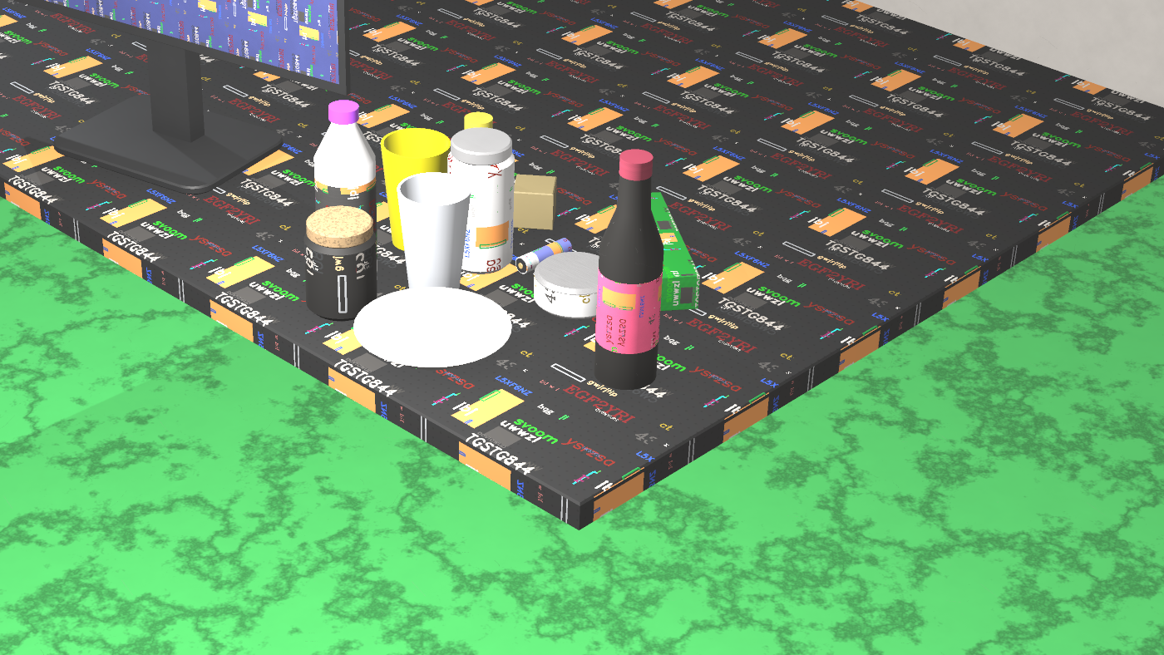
how far is the cube @ x=535, y=202 from the jar @ x=488, y=196 in real life
Answer in feet. Tell me briefly. -> About 0.4ft apart.
Is the can @ x=568, y=285 in excess of 10ft from the lens? (yes/no) -> no
Would you say the jar @ x=488, y=196 lies more than 4ft from where the camera is? (yes/no) -> yes
Tell me if the cube @ x=535, y=202 is beyond 20ft from the camera. (yes/no) -> no
Which is nearer to us in this shot, pixel x=374, y=580 or the bottle @ x=629, y=283? Tell me briefly. -> The bottle @ x=629, y=283, I think.
What distance is pixel x=883, y=209 from the camera at (feet)? Tell me briefly. -> It's 7.8ft away.
I'd like the distance from the camera to pixel x=490, y=219. Answer in feet. Tell me briefly. -> It's about 7.2ft away.
